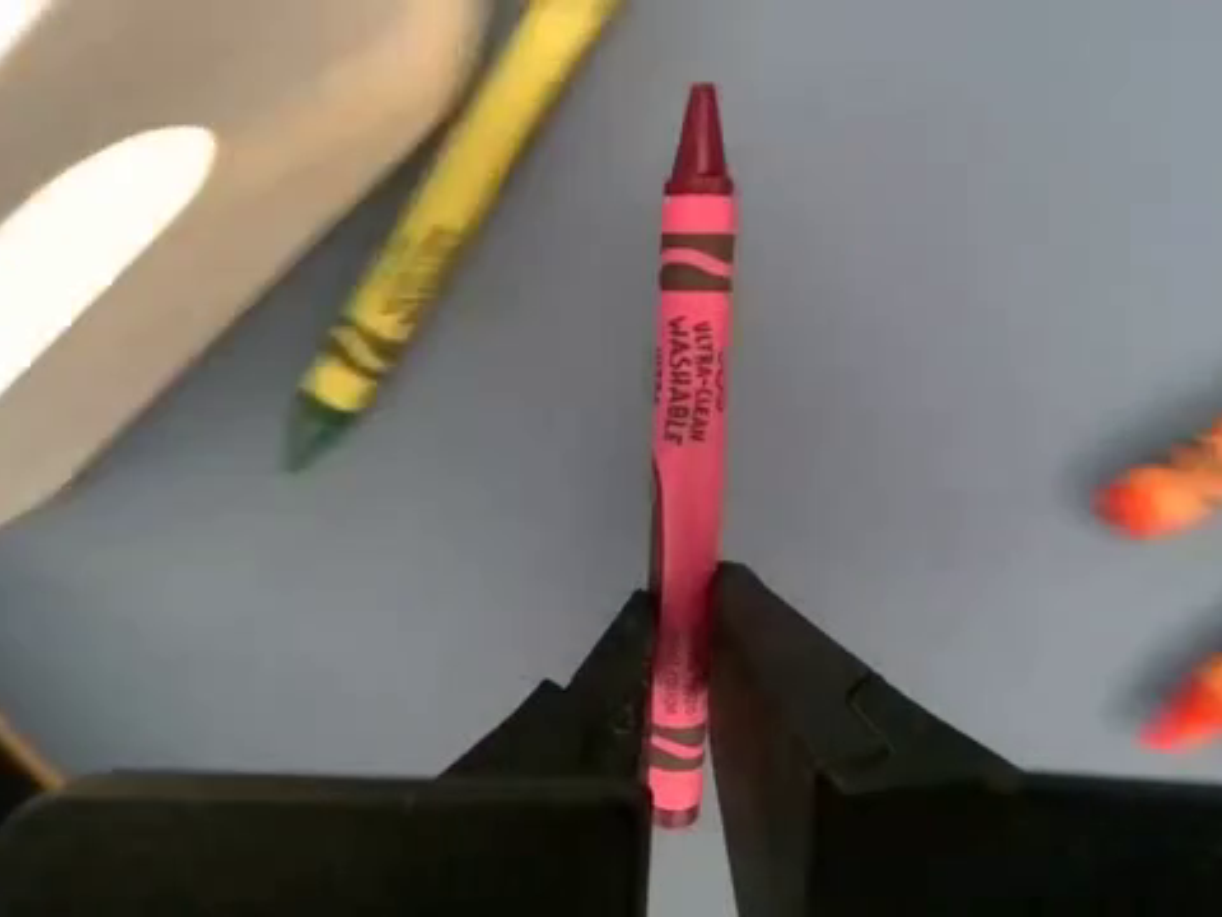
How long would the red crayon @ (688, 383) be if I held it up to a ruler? 0.085 meters
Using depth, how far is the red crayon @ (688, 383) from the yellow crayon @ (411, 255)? 0.044 meters
